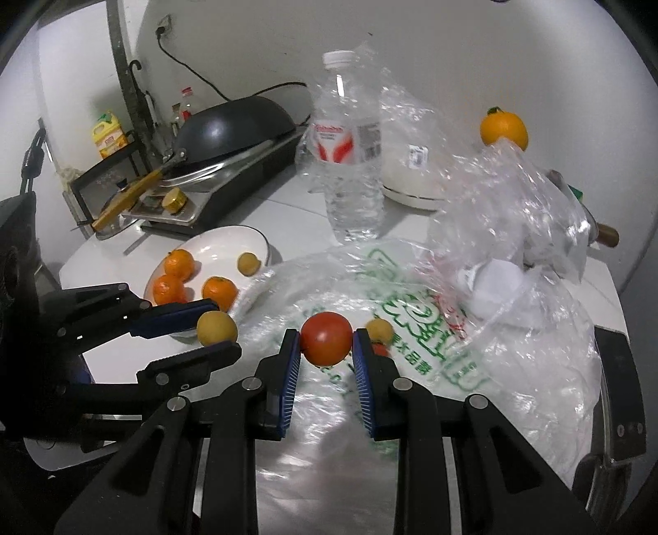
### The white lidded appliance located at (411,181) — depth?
approx. 318 mm

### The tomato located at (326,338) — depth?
approx. 117 mm

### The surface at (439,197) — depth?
approx. 304 mm

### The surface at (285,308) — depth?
approx. 238 mm

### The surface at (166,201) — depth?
approx. 318 mm

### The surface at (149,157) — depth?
approx. 861 mm

